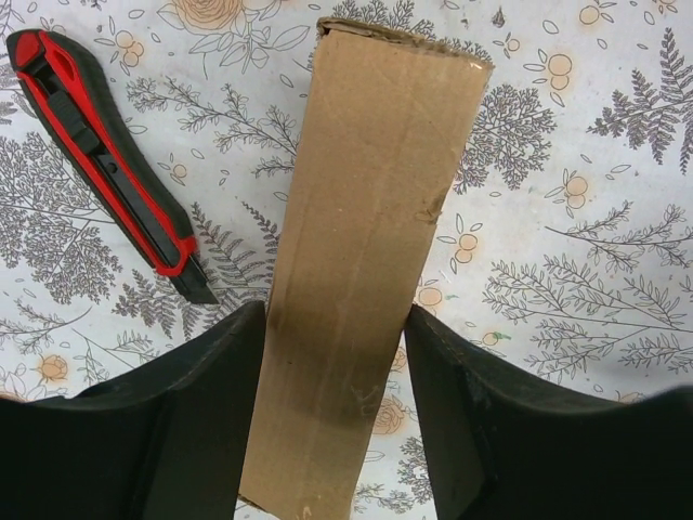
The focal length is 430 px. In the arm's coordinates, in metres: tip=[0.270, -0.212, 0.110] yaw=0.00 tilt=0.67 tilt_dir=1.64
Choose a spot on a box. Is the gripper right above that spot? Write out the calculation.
Box: at (363, 249)
Where the gripper would land: (334, 315)
Error right in the picture ≈ 0.009 m
Error up in the picture ≈ 0.025 m
Picture right, in the arm's axes = (cos(yaw), sin(yaw)) = (cos(0.00), sin(0.00)) = (1.000, 0.000)
Picture up, in the arm's axes = (-sin(yaw), cos(yaw)) = (0.000, 1.000)
Move = error right * picture right + error up * picture up = 0.009 * (1.000, 0.000) + 0.025 * (0.000, 1.000) = (0.009, 0.025) m
Target = tip + move = (0.270, -0.212) + (0.009, 0.025) = (0.279, -0.187) m
Length of the move = sqrt(0.009^2 + 0.025^2) = 0.027 m
Lined up (within 0.02 m)? 0.027 >= 0.02, so no
